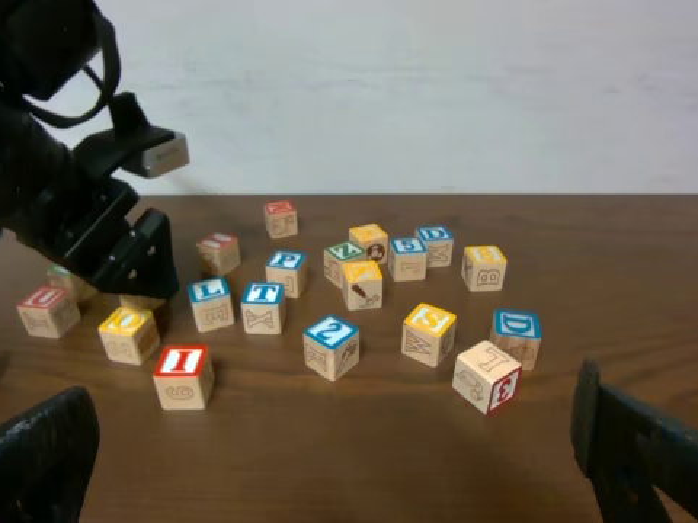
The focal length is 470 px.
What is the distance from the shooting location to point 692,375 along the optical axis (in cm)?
34.8

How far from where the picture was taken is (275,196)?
0.619 meters

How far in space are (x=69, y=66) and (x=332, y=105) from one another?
1.097ft

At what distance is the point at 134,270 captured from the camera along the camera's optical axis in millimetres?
342

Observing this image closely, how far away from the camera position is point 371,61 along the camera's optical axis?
544 mm

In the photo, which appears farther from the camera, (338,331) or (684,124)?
(684,124)

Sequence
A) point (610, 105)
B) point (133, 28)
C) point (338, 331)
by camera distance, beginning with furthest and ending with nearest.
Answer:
point (610, 105)
point (133, 28)
point (338, 331)

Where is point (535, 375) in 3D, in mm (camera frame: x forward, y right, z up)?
(345, 135, -82)

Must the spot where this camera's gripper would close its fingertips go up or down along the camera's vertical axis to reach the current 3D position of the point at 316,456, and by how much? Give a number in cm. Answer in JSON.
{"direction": "down", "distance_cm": 8.4}

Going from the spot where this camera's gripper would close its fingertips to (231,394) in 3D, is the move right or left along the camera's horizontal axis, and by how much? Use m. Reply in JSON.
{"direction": "left", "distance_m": 0.078}

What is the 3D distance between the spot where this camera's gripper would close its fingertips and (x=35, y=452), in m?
0.051

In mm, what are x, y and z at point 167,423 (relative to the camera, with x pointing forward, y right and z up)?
(303, -118, -106)

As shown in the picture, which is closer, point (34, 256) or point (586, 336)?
point (586, 336)

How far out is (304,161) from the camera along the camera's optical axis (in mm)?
606

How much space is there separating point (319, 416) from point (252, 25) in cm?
43.4

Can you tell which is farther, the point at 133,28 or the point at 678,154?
the point at 678,154

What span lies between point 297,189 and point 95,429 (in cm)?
55.0

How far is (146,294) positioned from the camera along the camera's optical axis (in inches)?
13.59

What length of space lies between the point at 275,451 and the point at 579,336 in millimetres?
254

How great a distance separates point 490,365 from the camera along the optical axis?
309mm

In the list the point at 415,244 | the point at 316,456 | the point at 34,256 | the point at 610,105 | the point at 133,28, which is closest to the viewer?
the point at 316,456

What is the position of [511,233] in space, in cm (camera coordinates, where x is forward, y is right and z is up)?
(53.5, 18.1, 3.2)

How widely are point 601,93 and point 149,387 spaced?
1.894 ft

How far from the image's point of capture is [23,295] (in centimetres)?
42.3

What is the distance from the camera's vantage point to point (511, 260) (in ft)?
1.581

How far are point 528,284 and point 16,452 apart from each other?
1.436ft

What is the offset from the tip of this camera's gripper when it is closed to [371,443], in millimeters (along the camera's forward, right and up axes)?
(199, 18, -79)
